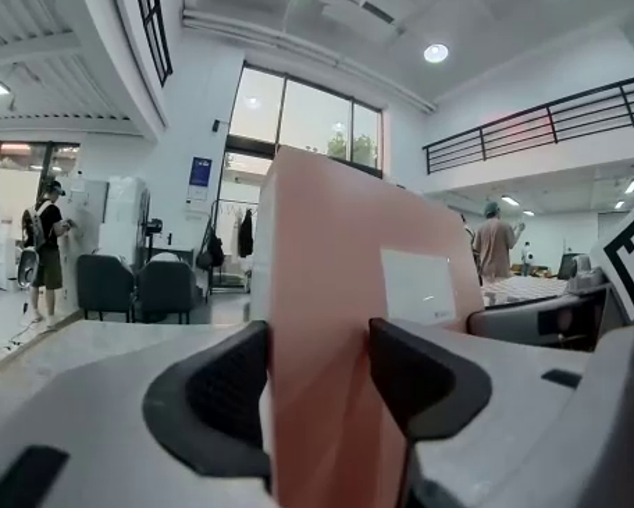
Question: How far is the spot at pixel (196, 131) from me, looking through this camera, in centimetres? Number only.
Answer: 266

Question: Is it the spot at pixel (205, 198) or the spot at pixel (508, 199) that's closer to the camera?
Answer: spot at pixel (205, 198)

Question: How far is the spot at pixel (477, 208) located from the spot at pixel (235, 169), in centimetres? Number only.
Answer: 716

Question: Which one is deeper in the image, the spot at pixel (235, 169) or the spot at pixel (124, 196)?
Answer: spot at pixel (235, 169)

